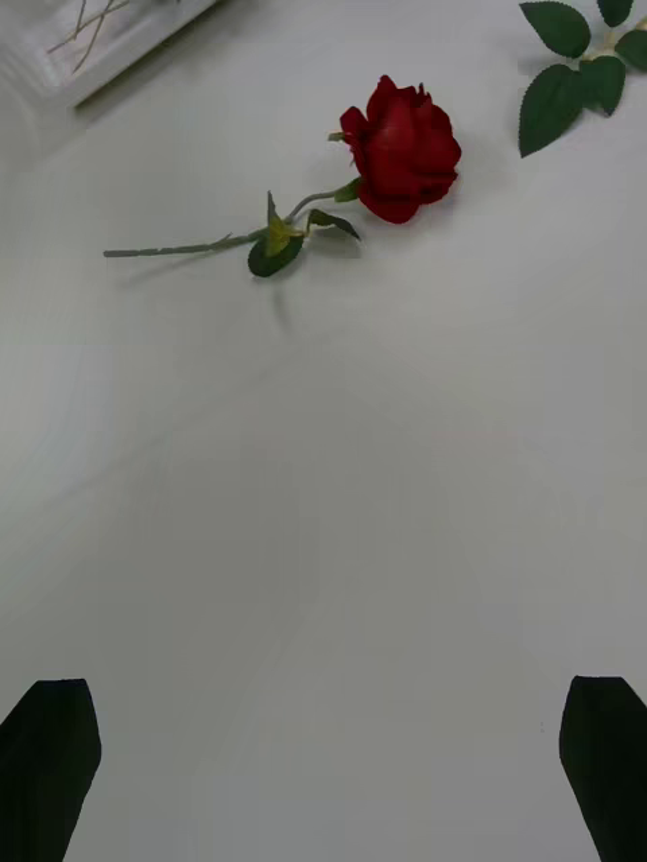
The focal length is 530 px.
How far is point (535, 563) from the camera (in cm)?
29.0
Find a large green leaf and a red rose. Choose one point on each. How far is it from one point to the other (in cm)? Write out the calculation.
Large green leaf: pixel (553, 100), depth: about 38.8 cm
Red rose: pixel (407, 151), depth: about 36.3 cm
Offset across the image: about 12.4 cm
Depth offset = 38.8 - 36.3 = 2.5 cm
Distance = sqrt(offset across the image^2 + depth offset^2) = sqrt(12.4^2 + 2.5^2) = 12.6 cm
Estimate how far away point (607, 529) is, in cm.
28.5
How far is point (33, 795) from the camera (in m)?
0.081
